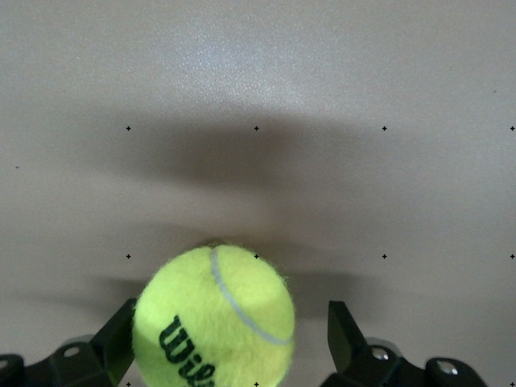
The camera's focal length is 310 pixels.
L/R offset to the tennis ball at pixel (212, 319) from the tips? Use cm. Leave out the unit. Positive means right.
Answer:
-0.7
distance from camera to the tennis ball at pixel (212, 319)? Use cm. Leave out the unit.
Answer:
11.5
